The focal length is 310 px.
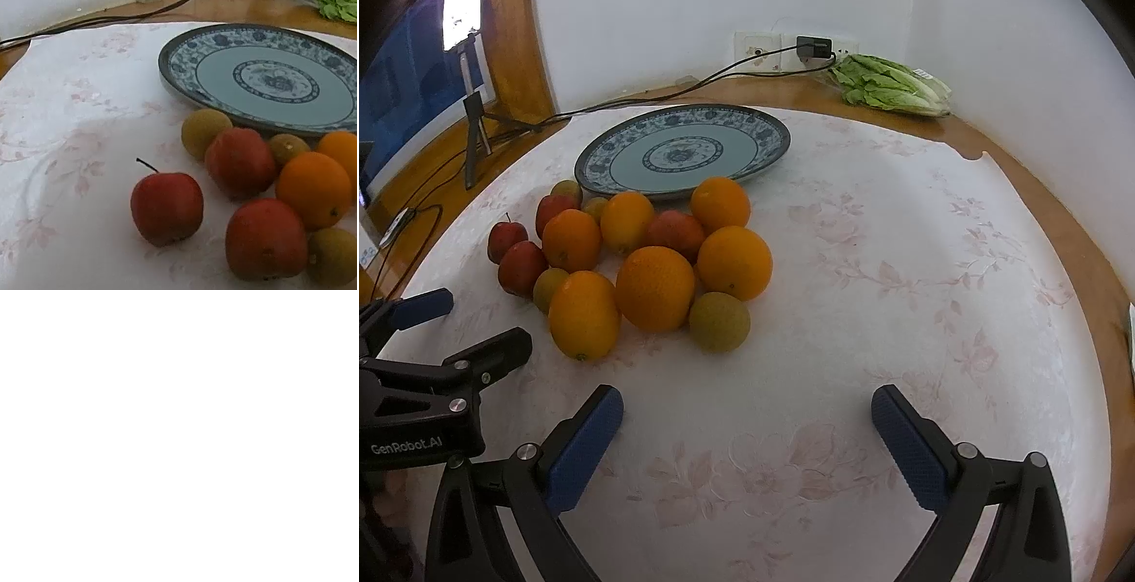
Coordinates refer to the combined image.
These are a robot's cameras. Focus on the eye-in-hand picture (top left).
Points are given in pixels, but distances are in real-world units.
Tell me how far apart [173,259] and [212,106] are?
0.297 ft

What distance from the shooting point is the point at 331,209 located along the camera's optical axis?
11.5 centimetres

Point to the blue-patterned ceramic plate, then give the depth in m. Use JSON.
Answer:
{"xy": [274, 84], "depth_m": 0.225}

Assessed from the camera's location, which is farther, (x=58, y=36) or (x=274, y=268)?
(x=58, y=36)

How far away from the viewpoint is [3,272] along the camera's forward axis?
0.117m

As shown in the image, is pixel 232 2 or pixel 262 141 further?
pixel 232 2

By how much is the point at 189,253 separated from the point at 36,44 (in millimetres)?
327

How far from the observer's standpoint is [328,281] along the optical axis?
0.102 m

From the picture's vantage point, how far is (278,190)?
12.4 cm

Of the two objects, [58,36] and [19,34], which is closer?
[58,36]

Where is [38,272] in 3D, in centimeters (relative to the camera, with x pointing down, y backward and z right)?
(5.2, -11.7, -6.2)

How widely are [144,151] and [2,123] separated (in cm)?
12.0

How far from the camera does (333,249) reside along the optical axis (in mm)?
103

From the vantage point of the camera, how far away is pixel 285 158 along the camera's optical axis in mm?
145

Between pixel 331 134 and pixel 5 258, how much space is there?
0.171 metres

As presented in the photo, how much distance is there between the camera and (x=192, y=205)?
116 millimetres

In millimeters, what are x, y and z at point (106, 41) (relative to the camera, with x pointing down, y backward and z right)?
(-114, -314, -75)

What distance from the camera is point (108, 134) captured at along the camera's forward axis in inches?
7.38
